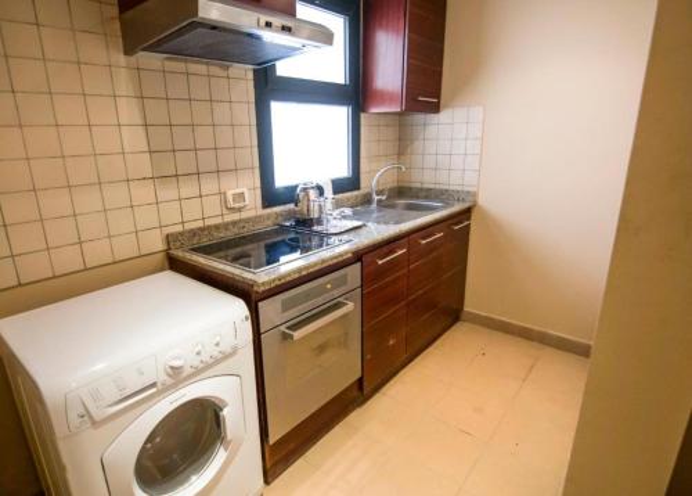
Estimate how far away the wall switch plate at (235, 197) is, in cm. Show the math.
Endpoints: (225, 199), (249, 199)
Actual size ≈ 11.5 cm
Size in pixels = 249 − 225 = 24 px
Focal length ≈ 370 px
Distance = focal length × actual size / size in pixels = 370 × 11.5 / 24 = 177.3 cm
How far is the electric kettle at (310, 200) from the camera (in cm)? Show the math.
Endpoints: (309, 181), (309, 218)
Actual size ≈ 18.9 cm
Size in pixels = 218 − 181 = 37 px
Distance = focal length × actual size / size in pixels = 370 × 18.9 / 37 = 189.0 cm
